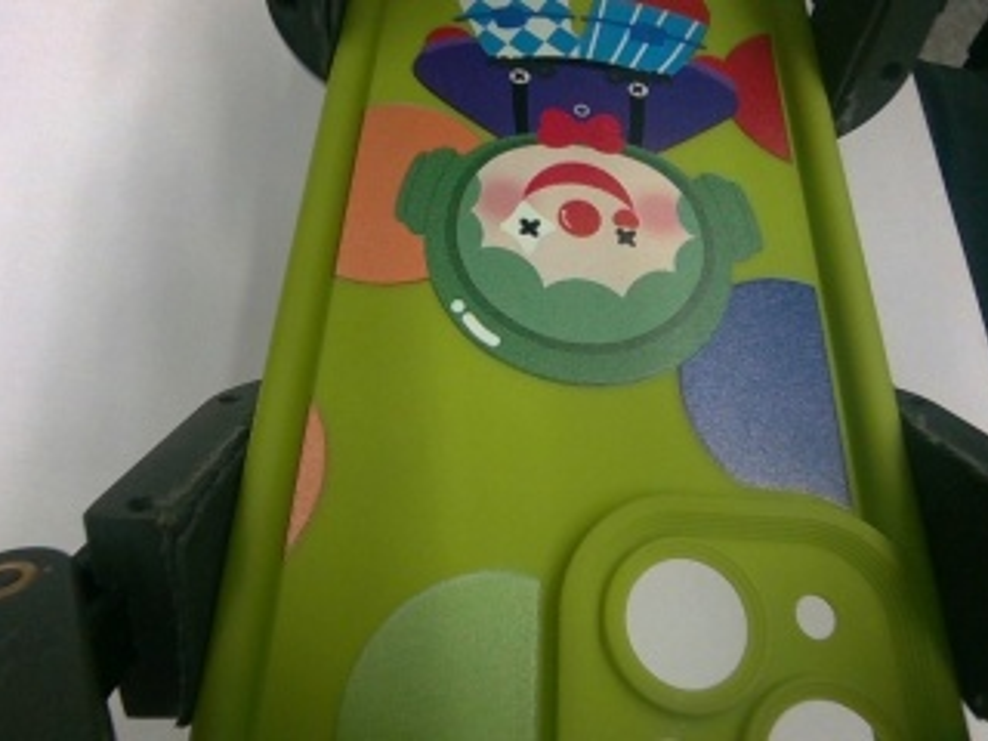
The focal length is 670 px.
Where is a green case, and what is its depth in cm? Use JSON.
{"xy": [578, 535], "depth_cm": 6.7}
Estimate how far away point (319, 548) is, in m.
0.067
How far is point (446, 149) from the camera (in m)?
0.086
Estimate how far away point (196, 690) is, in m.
0.063
